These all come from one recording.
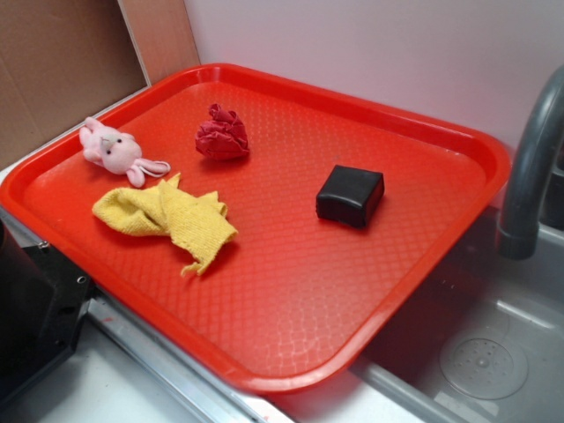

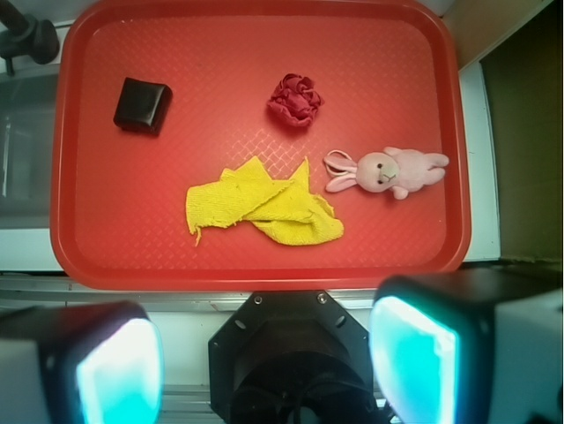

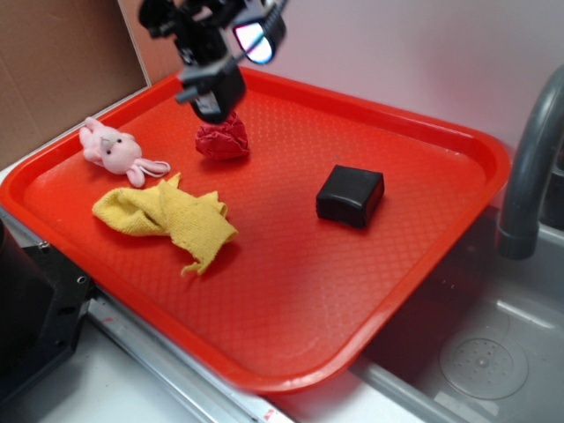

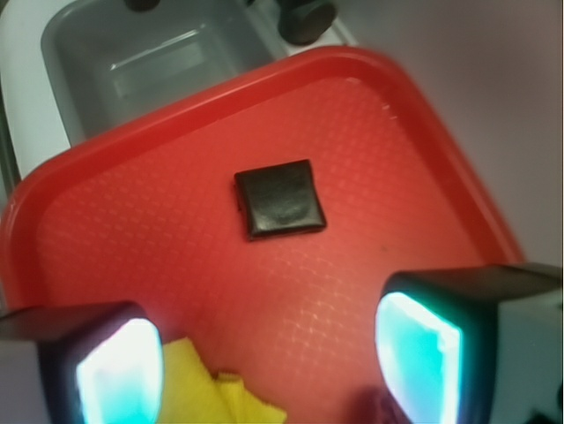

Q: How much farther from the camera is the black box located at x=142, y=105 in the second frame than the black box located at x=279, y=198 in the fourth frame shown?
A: 9.8 centimetres
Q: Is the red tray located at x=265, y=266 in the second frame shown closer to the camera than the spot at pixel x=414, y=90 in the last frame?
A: nope
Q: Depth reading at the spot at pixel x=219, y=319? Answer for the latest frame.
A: roughly 17.0 centimetres
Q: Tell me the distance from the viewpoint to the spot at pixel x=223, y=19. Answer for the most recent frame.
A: roughly 26.0 centimetres
